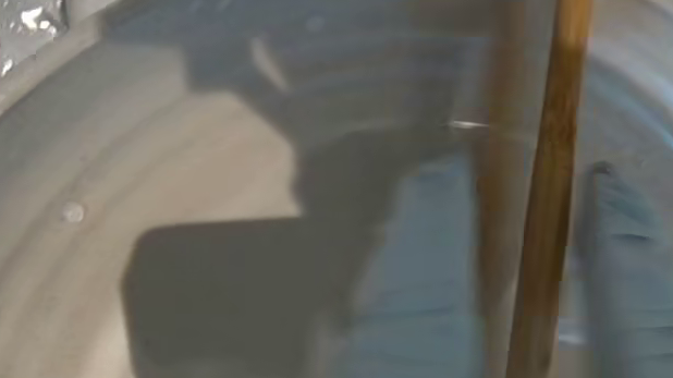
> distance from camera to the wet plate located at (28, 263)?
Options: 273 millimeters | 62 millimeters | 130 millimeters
130 millimeters
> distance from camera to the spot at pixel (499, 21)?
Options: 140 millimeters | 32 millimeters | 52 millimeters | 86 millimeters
140 millimeters
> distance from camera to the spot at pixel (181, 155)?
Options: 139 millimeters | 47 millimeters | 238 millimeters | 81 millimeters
139 millimeters
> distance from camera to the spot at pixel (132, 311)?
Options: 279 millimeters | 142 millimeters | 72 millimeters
142 millimeters
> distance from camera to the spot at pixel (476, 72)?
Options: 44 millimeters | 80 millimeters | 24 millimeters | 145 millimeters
145 millimeters
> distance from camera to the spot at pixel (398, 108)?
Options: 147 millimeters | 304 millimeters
147 millimeters
